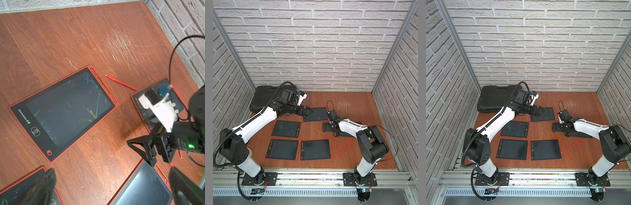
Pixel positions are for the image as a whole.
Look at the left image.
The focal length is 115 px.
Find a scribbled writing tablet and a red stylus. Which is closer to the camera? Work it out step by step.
Scribbled writing tablet: at (65, 109), depth ~ 28.4 cm
Red stylus: at (121, 82), depth ~ 36.8 cm
Comparison: 28.4 < 36.8
Answer: scribbled writing tablet
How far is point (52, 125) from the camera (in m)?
0.264
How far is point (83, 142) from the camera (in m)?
0.282
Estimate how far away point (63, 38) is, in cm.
33.3
